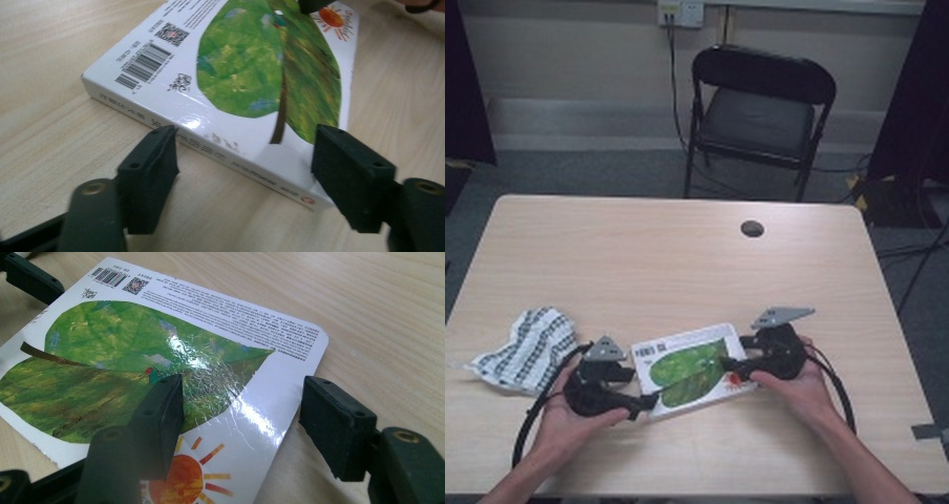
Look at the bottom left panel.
[request] what is distance between the cover near [130, 357] and the spot at pixel [83, 311]
Roughly is fine. Answer in a sentence.
[reply] A straight line from the cover near [130, 357] to the spot at pixel [83, 311] would be 6 centimetres long.
[request] Now determine: the spot at pixel [138, 362] or the spot at pixel [193, 323], which is farther from the camera? Answer in a sentence.
[reply] From the camera's viewpoint, the farther of the spot at pixel [138, 362] and the spot at pixel [193, 323] is the spot at pixel [193, 323].
[request] Tell me: the spot at pixel [418, 266] or the spot at pixel [428, 398], which is nearer the camera? Answer in a sentence.
[reply] Of the spot at pixel [418, 266] and the spot at pixel [428, 398], the shallower in depth is the spot at pixel [428, 398].
[request] What distance separates the cover near [130, 357] from the camera? Roughly is fine. Answer in a sentence.
[reply] From the lens, the cover near [130, 357] is about 13 centimetres away.
[request] If you stretched a string from the spot at pixel [138, 362] straight to the spot at pixel [418, 266], how long would it be? Roughly is fine. Reply in plain English.
[reply] Straight-line distance, the spot at pixel [138, 362] to the spot at pixel [418, 266]: 19 centimetres.
[request] i need the depth for the spot at pixel [387, 378]
Roughly is fine. Answer in a sentence.
[reply] The distance between the lens and the spot at pixel [387, 378] is 11 centimetres.
[request] How much farther from the camera is the spot at pixel [83, 311] than the spot at pixel [166, 382]? Roughly is fine. Answer in a sentence.
[reply] The depth of the spot at pixel [83, 311] minus the depth of the spot at pixel [166, 382] comes out to 6 centimetres.
